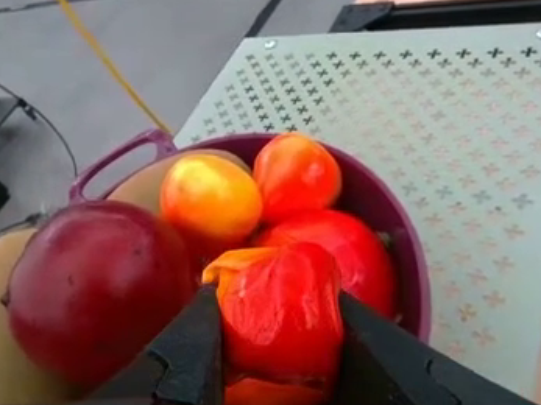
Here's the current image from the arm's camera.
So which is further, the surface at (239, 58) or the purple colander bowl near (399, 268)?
The surface at (239, 58).
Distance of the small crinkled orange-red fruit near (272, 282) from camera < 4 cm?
No.
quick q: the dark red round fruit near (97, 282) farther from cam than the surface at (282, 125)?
No.
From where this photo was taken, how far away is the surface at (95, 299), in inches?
About 4.3 in.
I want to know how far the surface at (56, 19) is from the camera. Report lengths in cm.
About 347.5 cm.
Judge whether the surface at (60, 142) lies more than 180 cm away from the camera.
Yes.
